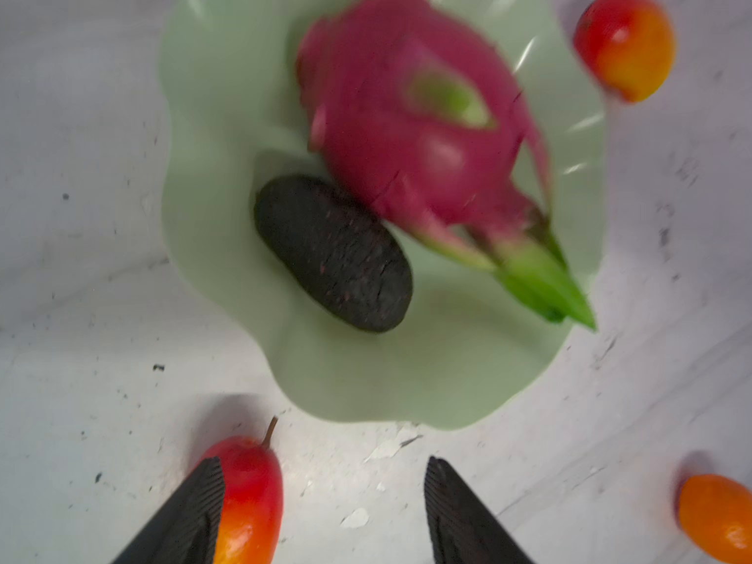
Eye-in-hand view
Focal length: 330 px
Moving the dark avocado toward the pale green fruit bowl at (x=471, y=347): is that a move to the left or to the right in this view?
right
Straight-line from the fingertips, is the dragon fruit at (x=422, y=124) at most 2 inches away? (Y/N)
N
To get the dark avocado to the pale green fruit bowl at (x=471, y=347), which way does it have to go in the frame: down or up?
down
With respect to the dragon fruit at (x=422, y=124), where is the pale green fruit bowl at (x=471, y=347) in depth from the camera: farther or closer?
farther
